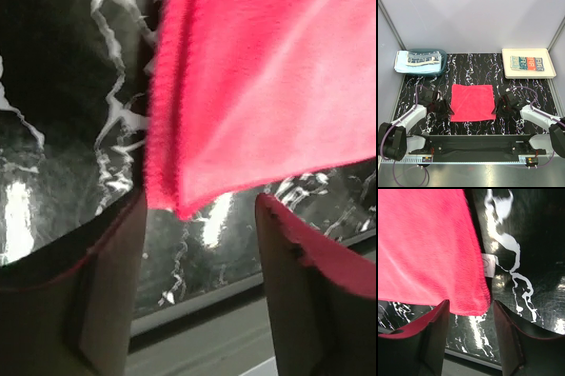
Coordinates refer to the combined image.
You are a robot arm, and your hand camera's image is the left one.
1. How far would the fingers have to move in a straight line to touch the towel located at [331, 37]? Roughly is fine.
About 9cm
